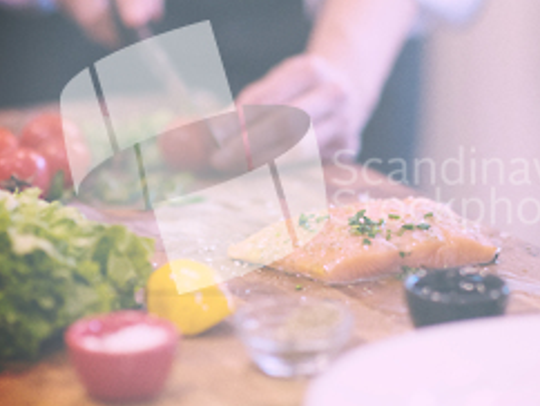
The segment joining the small glass at (293, 335) and the small pink container at (123, 353) has a length of 4 inches.
Looking at the raw fish fillet at (369, 242) and the small glass, the one further back is the raw fish fillet.
The spot at (302, 324) has a depth from the camera of 26 inches.
In the real scene, the spot at (538, 355) and the raw fish fillet at (369, 242) are separated by 11 inches, point to point.
Measured point to point, the spot at (489, 346) and the spot at (302, 324) are 5 inches apart.
Looking through the camera, the small pink container is about 25 inches away.
Along the camera's viewing axis, the spot at (489, 346) is 24 inches out.
